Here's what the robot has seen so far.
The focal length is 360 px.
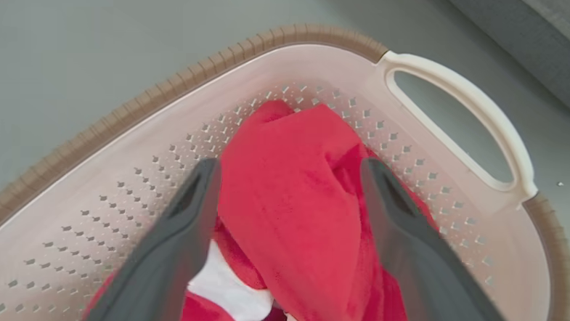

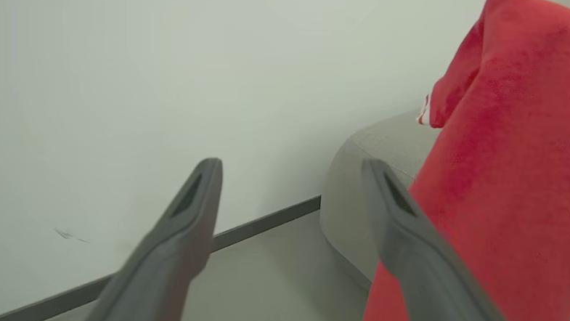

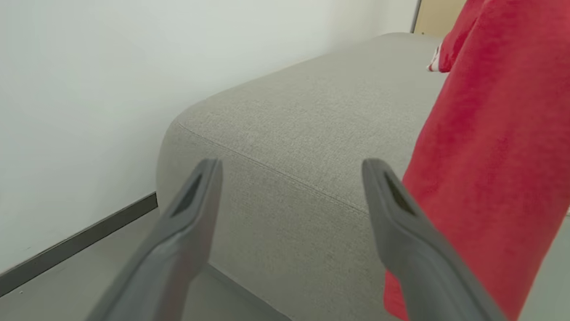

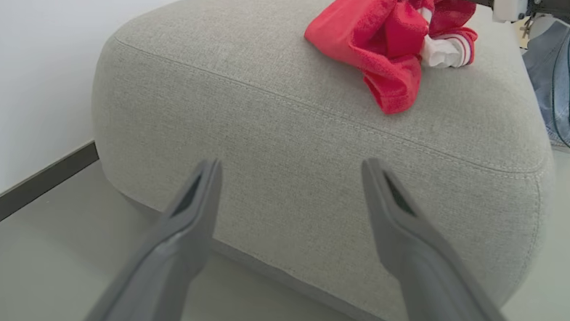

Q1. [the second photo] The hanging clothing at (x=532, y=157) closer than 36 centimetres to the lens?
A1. yes

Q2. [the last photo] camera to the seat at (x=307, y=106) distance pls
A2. 35.6 centimetres

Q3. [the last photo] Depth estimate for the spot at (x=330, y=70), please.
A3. 37.4 centimetres

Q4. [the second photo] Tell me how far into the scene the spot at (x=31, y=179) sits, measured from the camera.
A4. 61.2 centimetres

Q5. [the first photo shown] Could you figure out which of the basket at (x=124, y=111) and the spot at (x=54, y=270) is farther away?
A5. the spot at (x=54, y=270)

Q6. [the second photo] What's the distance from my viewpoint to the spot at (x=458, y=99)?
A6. 24.5 centimetres

